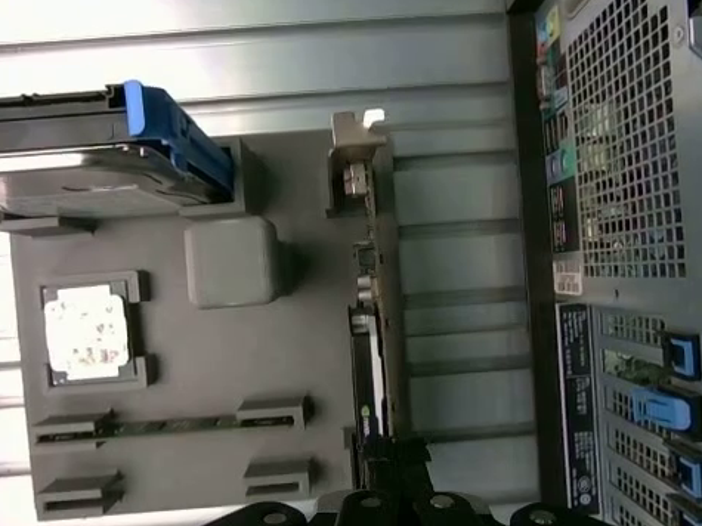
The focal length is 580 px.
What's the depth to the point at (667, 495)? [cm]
Depth: 20.5 cm.
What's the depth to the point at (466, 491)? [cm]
Depth: 33.0 cm.
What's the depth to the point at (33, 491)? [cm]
Depth: 33.6 cm.
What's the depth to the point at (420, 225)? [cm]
Depth: 33.5 cm.
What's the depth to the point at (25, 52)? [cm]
Depth: 34.1 cm.
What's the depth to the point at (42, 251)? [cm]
Depth: 32.9 cm.
